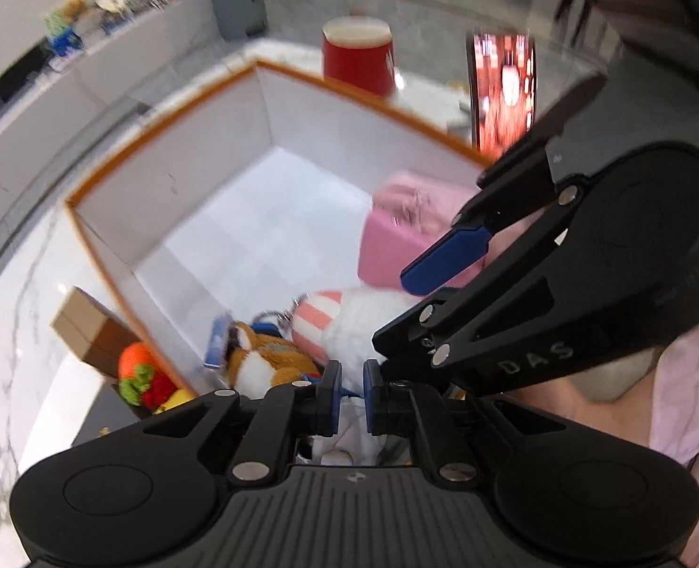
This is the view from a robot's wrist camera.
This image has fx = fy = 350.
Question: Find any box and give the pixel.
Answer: 166,176

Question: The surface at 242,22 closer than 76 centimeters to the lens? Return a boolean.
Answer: False

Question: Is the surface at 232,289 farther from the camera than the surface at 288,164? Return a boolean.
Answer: False

